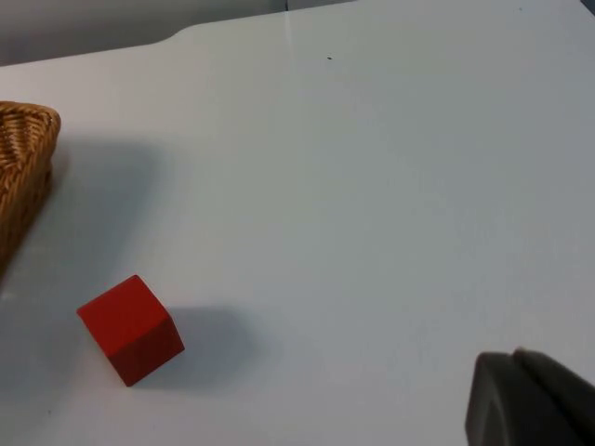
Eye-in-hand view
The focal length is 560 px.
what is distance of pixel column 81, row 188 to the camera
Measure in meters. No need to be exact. roughly 0.56 m
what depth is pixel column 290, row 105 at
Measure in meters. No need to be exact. roughly 0.62 m
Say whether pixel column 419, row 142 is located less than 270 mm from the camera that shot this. no
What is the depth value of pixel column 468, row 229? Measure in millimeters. roughly 498 mm
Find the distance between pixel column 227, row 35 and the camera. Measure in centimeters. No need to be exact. roughly 72 cm
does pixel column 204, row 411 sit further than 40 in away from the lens no
